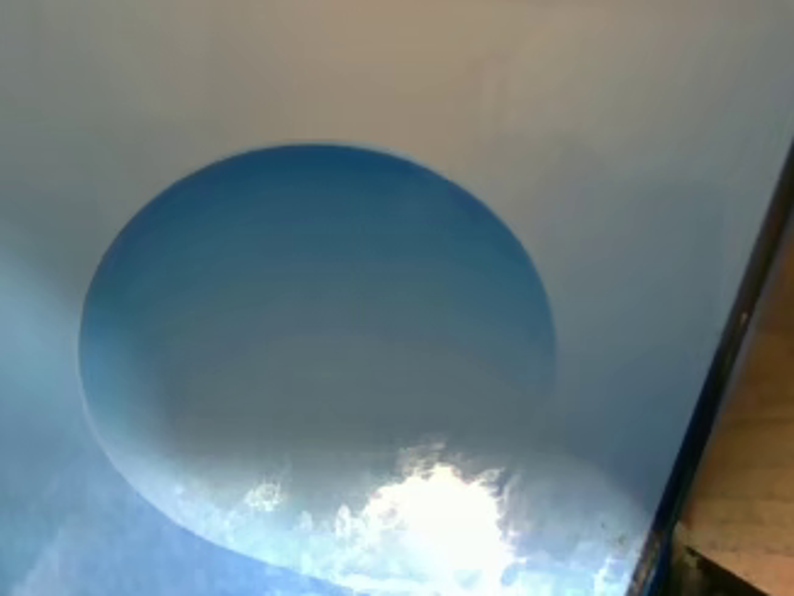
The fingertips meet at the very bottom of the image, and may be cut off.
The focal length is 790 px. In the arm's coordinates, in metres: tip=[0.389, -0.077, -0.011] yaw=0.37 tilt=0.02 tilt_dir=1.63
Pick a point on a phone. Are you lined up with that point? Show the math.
Phone: at (354, 132)
Spot straight below the gripper: (291, 586)
Error right in the picture: about 0.005 m
Error up in the picture: about 0.057 m
Picture right, in the arm's axes = (cos(yaw), sin(yaw)) = (cos(0.37), sin(0.37)) = (0.932, 0.362)
Picture up, in the arm's axes = (-sin(yaw), cos(yaw)) = (-0.362, 0.932)
Move = error right * picture right + error up * picture up = 0.005 * (0.932, 0.362) + 0.057 * (-0.362, 0.932) = (-0.016, 0.055) m
Target = tip + move = (0.389, -0.077) + (-0.016, 0.055) = (0.373, -0.022) m
Length of the move = sqrt((-0.016)^2 + 0.055^2) = 0.057 m
Lined up (within 0.02 m)? 0.057 >= 0.02, so no
